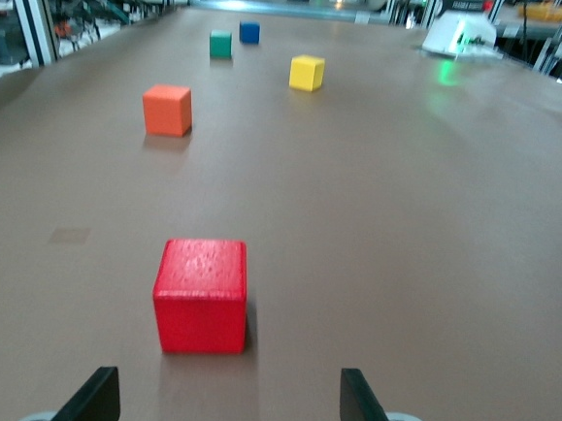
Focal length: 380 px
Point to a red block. <200, 297>
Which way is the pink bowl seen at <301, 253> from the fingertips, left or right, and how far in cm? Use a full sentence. There isn't a pink bowl in this view.
